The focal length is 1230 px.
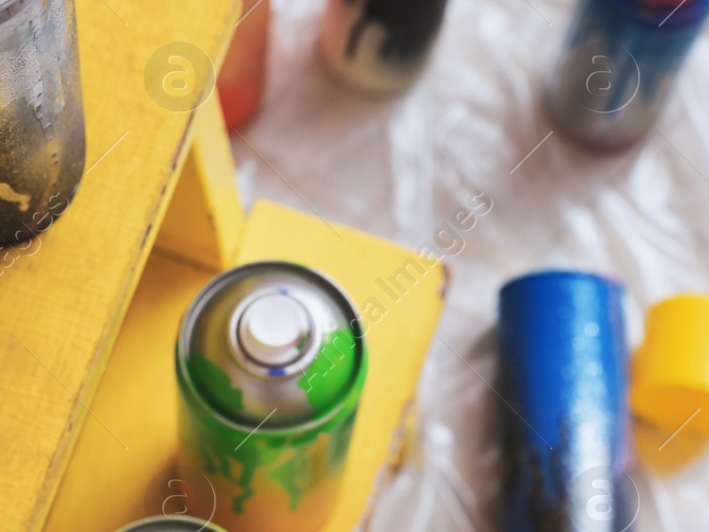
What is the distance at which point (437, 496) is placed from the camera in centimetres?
91

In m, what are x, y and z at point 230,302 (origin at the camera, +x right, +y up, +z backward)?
(-0.06, -0.02, -0.56)

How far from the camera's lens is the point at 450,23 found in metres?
1.06

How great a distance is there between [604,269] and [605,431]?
7.6 inches

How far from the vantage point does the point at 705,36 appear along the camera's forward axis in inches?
41.6

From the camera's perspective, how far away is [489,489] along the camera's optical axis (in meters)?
0.91

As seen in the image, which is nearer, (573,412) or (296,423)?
(296,423)

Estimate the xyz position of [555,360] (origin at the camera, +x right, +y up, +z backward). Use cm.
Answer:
(14, -7, -84)

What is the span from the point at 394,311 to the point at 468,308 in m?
0.21

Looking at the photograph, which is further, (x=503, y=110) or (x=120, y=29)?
(x=503, y=110)

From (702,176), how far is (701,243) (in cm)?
6

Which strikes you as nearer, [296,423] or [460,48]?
[296,423]

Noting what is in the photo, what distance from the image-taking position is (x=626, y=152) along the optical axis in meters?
1.02

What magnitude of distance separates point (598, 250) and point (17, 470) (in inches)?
23.3

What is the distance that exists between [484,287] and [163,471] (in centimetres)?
36

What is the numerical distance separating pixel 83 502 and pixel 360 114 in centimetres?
45

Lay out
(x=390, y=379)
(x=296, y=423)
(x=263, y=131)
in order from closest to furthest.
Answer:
(x=296, y=423), (x=390, y=379), (x=263, y=131)

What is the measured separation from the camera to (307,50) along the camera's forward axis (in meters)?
1.04

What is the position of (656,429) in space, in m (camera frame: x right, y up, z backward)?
(0.23, -0.12, -0.92)

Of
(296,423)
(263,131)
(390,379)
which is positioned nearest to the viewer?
(296,423)

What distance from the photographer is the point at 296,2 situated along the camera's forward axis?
1.06m

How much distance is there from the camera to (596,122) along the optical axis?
0.98m

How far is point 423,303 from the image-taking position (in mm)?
763
